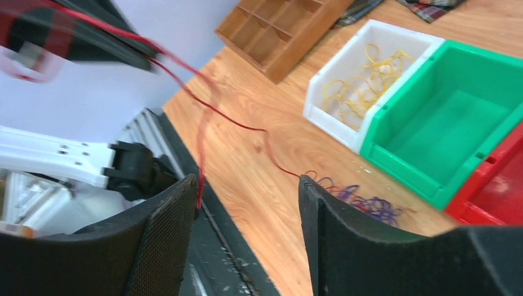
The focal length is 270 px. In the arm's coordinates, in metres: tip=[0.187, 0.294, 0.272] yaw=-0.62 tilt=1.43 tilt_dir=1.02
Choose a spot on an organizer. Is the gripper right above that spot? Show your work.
Organizer: at (447, 117)
Spot straight below the gripper: (339, 254)
Offset right in the picture ≈ 0.178 m
Offset up in the picture ≈ 0.166 m
Picture right, in the arm's axes = (cos(yaw), sin(yaw)) = (cos(-0.62), sin(-0.62)) = (0.814, -0.581)
Picture up, in the arm's axes = (-sin(yaw), cos(yaw)) = (0.581, 0.814)
Move = offset right × picture right + offset up × picture up = 0.178 × (0.814, -0.581) + 0.166 × (0.581, 0.814) = (0.241, 0.032) m
New position = tip + move = (0.187, 0.294) + (0.241, 0.032) = (0.428, 0.326) m
Distance to move = √(0.241² + 0.032²) = 0.243 m
Lined up (within 0.02 m)? 0.243 ≥ 0.02, so no
